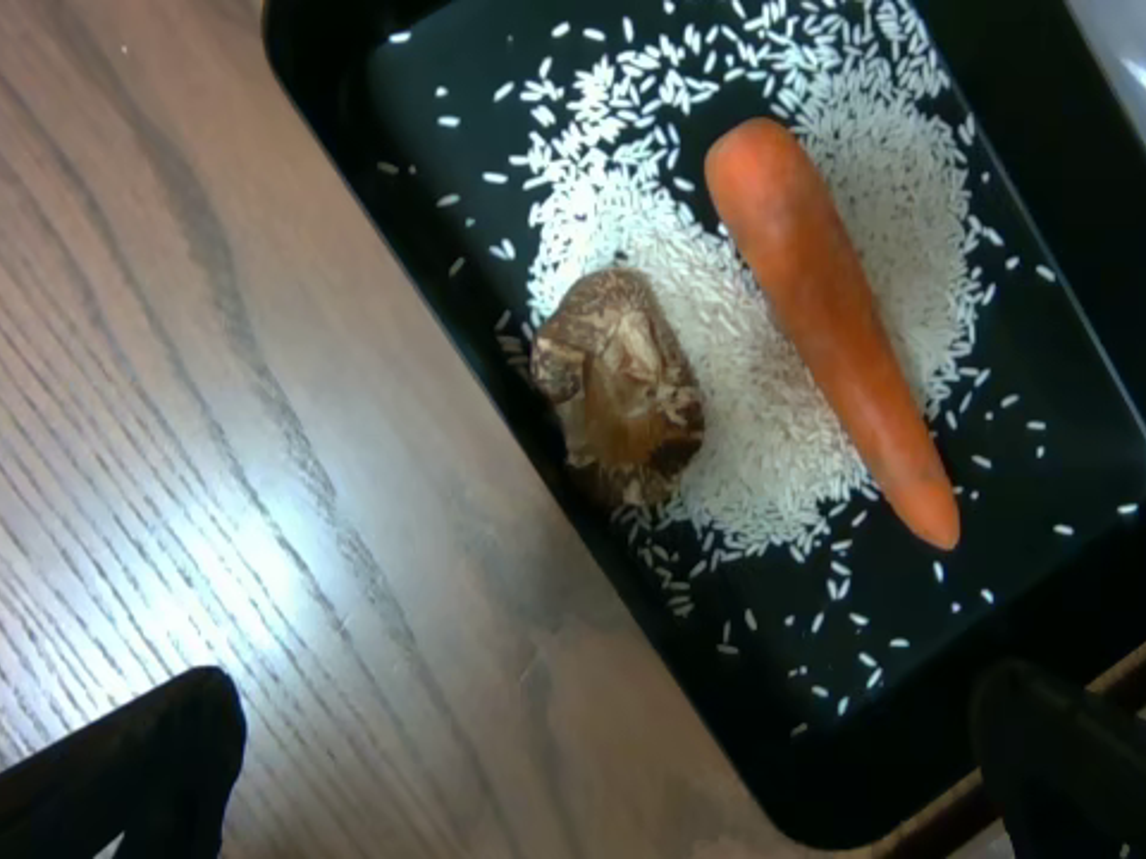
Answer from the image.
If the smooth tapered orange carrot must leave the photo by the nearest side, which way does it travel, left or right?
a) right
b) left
a)
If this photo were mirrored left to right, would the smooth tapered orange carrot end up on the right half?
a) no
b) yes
a)
